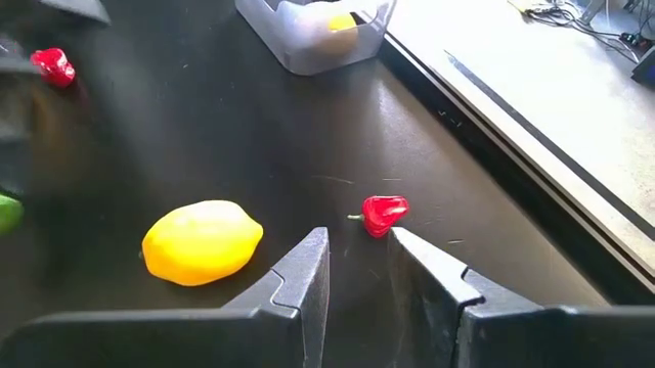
What's the camera depth reading for the lemon at pixel (202, 240)?
[1] 0.053 meters [2] 0.192 meters [3] 0.101 meters
=> [2]
Along its longest axis, how long is the lemon at pixel (202, 240)?
[1] 0.188 meters [2] 0.040 meters [3] 0.068 meters [4] 0.113 meters
=> [3]
I need the width of the lemon at pixel (202, 240).
[1] 0.026 meters [2] 0.047 meters
=> [2]
